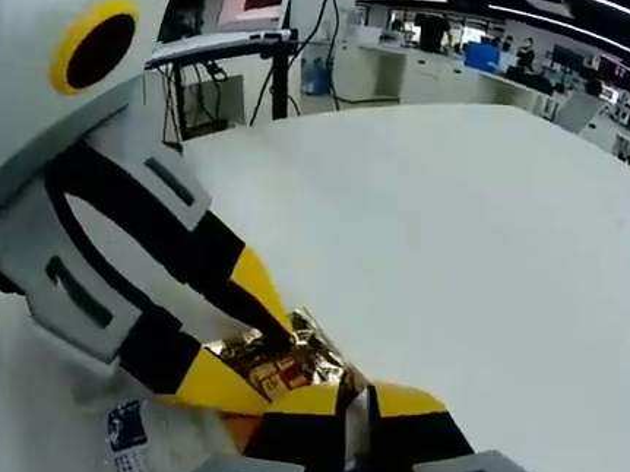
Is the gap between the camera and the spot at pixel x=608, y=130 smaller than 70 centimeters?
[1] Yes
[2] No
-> 2
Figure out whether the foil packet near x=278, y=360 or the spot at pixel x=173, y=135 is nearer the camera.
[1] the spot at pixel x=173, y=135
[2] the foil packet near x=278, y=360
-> 2
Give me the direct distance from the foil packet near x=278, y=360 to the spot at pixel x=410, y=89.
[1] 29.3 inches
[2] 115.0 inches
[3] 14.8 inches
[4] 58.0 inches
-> 2
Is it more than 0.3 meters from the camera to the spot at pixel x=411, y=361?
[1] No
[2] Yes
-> 1
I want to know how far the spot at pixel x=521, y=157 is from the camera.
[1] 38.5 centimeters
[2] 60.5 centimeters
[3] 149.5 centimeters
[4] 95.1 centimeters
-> 1
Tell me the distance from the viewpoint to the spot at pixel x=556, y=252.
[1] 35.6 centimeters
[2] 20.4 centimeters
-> 2
